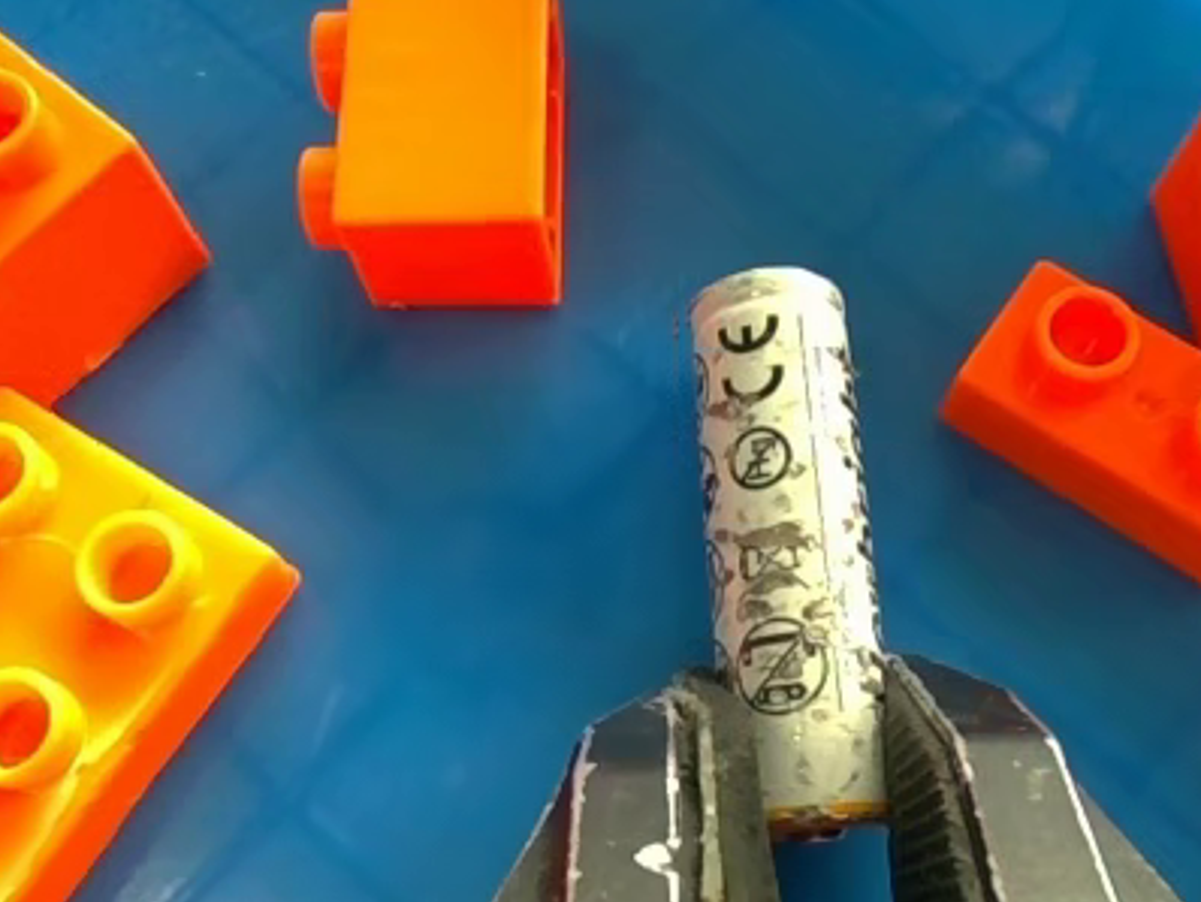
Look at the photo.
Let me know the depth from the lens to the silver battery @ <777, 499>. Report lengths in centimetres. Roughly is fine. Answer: Estimated at 10 cm.
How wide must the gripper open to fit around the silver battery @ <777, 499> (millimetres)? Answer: 13 mm or so.
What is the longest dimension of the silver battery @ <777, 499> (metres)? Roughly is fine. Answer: 0.05 m or so.
